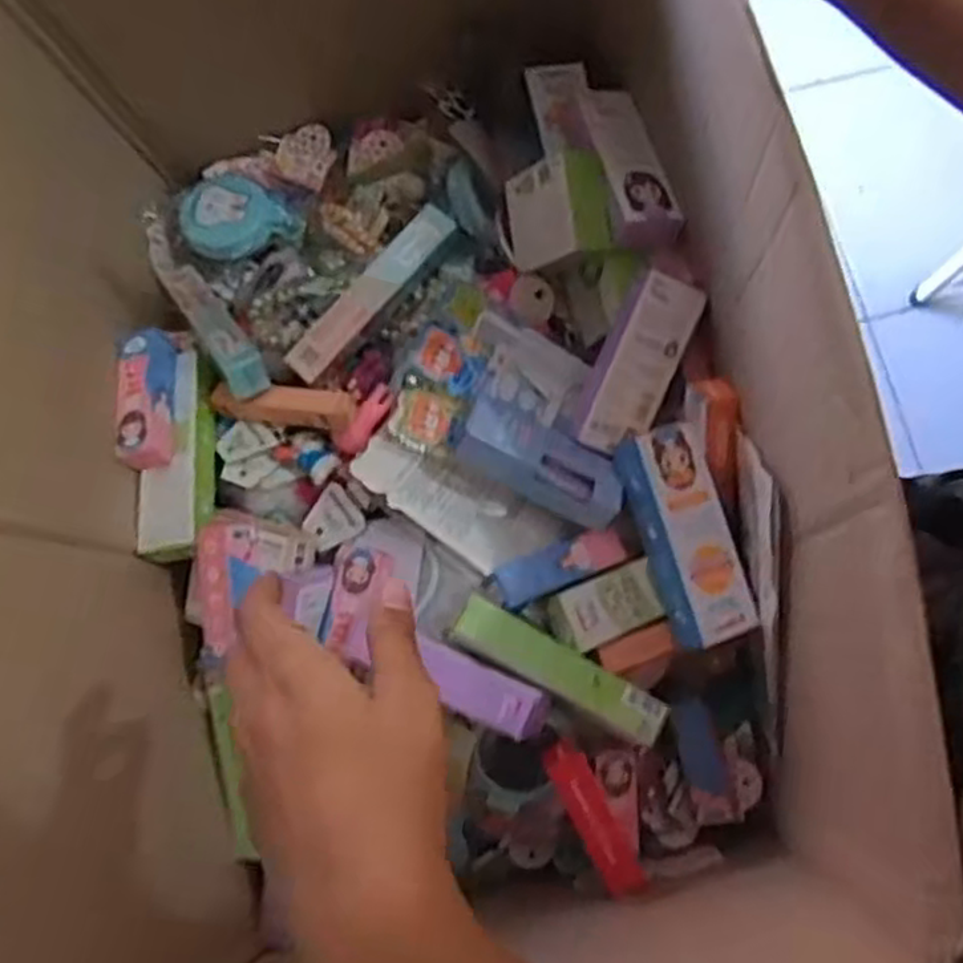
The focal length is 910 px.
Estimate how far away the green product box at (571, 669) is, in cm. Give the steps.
Endpoints: (459, 613), (663, 729)
Physical span ≈ 12.9 cm
Span in pixels = √((663 - 459)² + (729 - 613)²) = 235 px
Depth = focal length · physical span / span in pixels = 910 · 12.9 / 235 = 50.0 cm
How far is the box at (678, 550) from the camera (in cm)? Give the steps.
Endpoints: (648, 431), (724, 643)
Physical span ≈ 12.9 cm
Span in pixels = √((724 - 648)² + (643 - 431)²) = 225 px
Depth = focal length · physical span / span in pixels = 910 · 12.9 / 225 = 52.2 cm
